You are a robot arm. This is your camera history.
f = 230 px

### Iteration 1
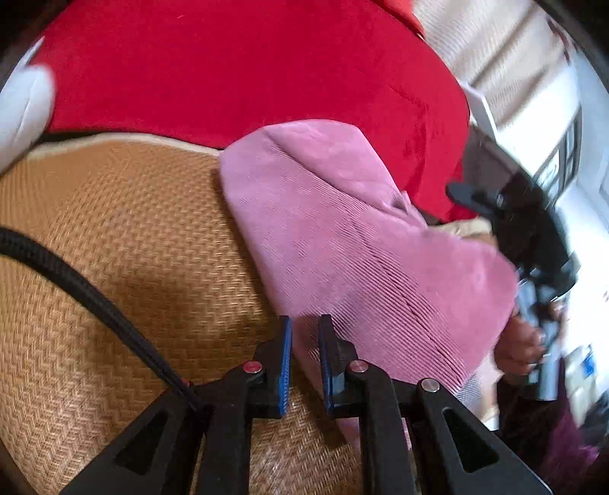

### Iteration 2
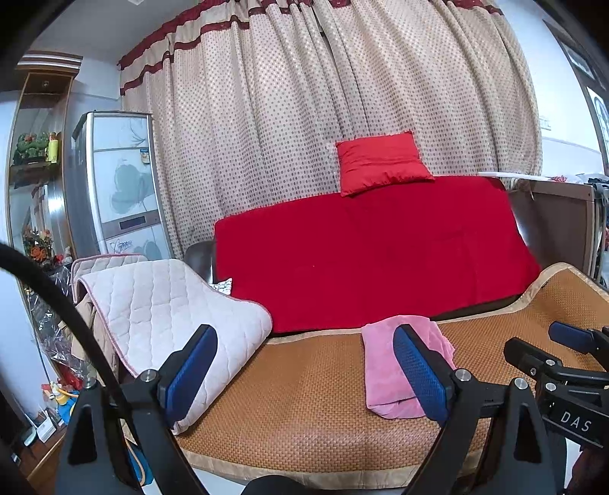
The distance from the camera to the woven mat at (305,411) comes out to 44cm.
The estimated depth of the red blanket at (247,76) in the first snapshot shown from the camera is 31cm.
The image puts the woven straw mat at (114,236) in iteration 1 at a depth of 15cm.
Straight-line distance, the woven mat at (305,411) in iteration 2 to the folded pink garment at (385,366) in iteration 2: 20cm.
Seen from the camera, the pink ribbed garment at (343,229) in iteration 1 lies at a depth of 17cm.
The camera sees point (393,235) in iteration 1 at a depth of 17cm.
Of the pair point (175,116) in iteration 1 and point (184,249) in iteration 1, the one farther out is point (175,116) in iteration 1.
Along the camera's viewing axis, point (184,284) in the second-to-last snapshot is 16cm out.
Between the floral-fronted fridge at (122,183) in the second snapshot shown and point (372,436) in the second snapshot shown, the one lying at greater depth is the floral-fronted fridge at (122,183) in the second snapshot shown.
